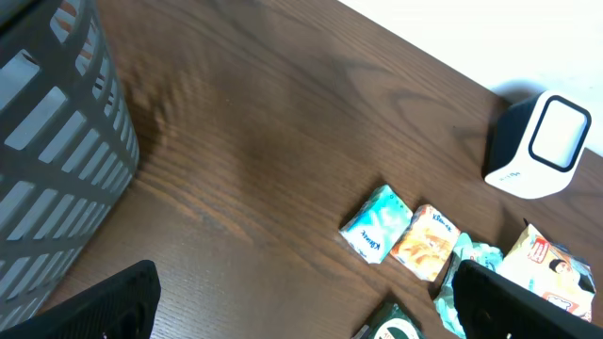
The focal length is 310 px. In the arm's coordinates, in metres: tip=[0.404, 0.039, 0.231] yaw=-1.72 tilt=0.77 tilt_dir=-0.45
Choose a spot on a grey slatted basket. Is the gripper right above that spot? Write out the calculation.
Grey slatted basket: pixel (68, 137)
Where the gripper would land: (236, 261)
Gap right in the image ≈ -0.104 m
Gap up in the image ≈ 0.064 m
Image right, in the arm's axes = (cos(yaw), sin(yaw)) = (cos(-1.72), sin(-1.72)) = (-0.149, -0.989)
Image up, in the arm's axes = (-sin(yaw), cos(yaw)) = (0.989, -0.149)
Move = gap right · image right + gap up · image up = -0.104 · (-0.149, -0.989) + 0.064 · (0.989, -0.149) = (0.079, 0.093) m
New position = tip + move = (0.404, 0.039) + (0.079, 0.093) = (0.483, 0.132) m
Distance to move = √(0.079² + 0.093²) = 0.122 m
Lined up (within 0.02 m)? 0.122 ≥ 0.02, so no
